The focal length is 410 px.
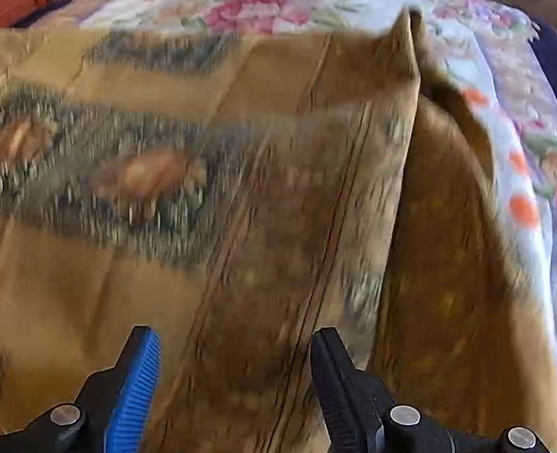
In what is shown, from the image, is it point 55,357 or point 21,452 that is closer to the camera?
point 21,452

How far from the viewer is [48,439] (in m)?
0.061

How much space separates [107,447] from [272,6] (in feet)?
3.169

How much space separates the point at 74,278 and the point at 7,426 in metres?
0.065

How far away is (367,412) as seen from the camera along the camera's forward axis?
0.254 ft

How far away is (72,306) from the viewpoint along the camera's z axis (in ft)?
0.463

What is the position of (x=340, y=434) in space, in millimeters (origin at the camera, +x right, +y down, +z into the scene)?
(14, 44, 80)

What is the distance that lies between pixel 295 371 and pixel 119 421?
0.189 ft

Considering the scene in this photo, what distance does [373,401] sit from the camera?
0.081 metres

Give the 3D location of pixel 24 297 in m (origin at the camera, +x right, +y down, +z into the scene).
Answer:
(-0.102, 0.029, 0.143)

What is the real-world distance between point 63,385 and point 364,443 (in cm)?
10.5

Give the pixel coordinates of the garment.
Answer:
(119, 181)

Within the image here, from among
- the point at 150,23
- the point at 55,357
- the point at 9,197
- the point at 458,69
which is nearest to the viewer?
the point at 55,357

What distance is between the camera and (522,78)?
702 millimetres

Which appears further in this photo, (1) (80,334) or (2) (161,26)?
(2) (161,26)

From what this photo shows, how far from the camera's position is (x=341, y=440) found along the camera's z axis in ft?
0.258

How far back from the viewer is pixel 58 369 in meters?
0.125

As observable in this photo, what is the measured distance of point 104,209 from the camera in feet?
0.539
